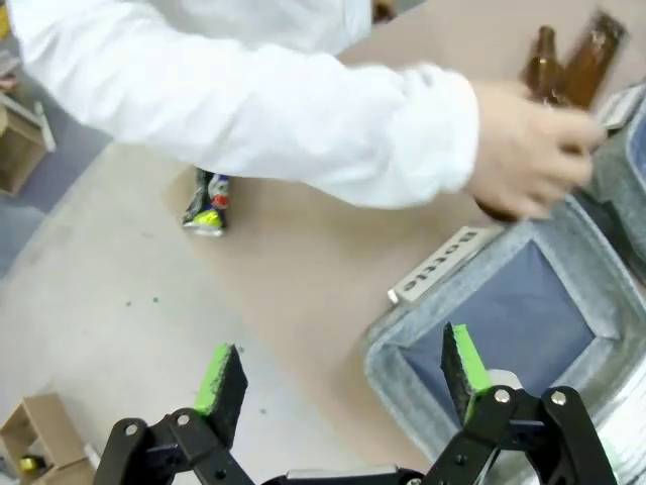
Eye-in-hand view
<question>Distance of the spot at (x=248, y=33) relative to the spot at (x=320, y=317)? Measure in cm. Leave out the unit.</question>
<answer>36.6</answer>
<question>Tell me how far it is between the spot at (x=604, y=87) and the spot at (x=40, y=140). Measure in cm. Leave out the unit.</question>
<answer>239.3</answer>
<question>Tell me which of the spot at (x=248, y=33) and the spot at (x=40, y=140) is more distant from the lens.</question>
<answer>spot at (x=40, y=140)</answer>
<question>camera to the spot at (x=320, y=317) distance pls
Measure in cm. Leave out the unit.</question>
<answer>40.9</answer>
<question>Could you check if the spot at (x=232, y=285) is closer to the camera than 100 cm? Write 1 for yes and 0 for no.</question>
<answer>1</answer>
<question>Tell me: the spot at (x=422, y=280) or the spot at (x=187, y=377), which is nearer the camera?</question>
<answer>spot at (x=422, y=280)</answer>
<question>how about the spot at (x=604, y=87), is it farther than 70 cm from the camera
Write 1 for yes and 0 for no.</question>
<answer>0</answer>
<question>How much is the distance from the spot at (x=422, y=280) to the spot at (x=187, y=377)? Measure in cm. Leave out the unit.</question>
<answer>124.6</answer>
